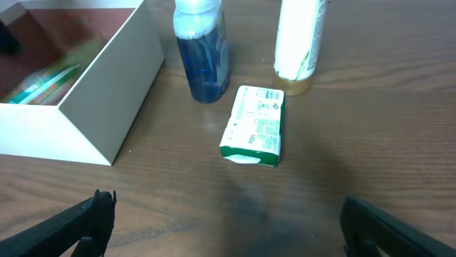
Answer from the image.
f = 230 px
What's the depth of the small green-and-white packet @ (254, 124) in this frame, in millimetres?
229 millimetres
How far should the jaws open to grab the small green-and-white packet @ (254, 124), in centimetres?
5.3 centimetres
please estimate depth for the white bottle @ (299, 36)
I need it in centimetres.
22.8 centimetres
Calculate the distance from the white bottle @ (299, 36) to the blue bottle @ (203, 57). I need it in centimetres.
9.9 centimetres
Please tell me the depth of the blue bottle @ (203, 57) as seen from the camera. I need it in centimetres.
23.9 centimetres
